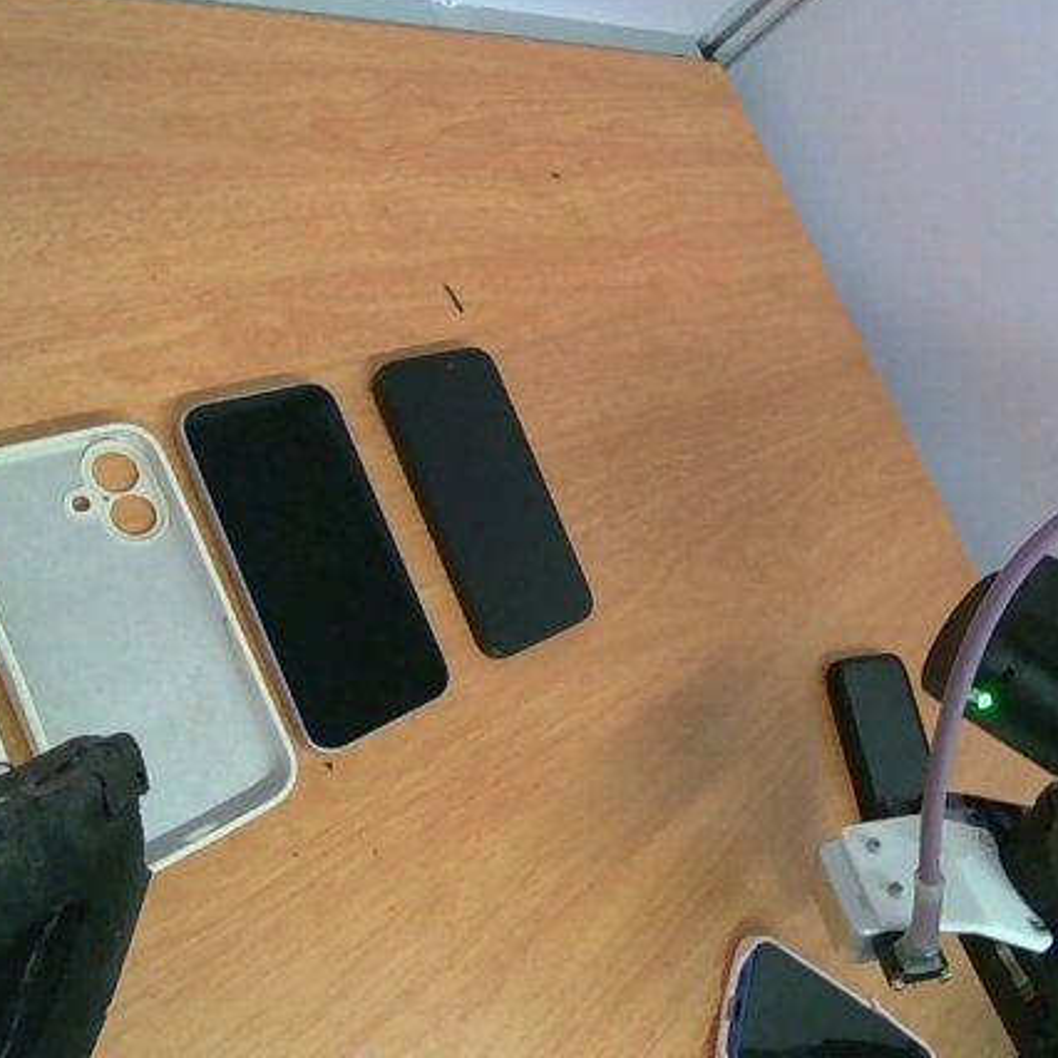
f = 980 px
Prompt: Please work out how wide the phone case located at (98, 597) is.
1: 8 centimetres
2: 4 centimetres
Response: 1

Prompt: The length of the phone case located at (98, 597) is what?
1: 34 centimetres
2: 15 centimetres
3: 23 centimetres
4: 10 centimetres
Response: 2

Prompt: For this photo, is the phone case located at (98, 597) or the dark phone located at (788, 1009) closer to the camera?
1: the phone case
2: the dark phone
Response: 1

